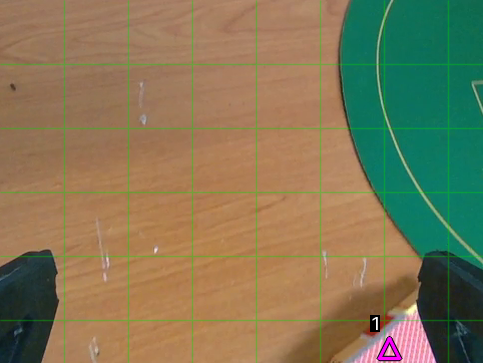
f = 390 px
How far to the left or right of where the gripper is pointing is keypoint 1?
99 mm to the right

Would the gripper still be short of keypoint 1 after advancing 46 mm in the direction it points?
yes

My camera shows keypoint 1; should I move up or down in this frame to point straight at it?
down

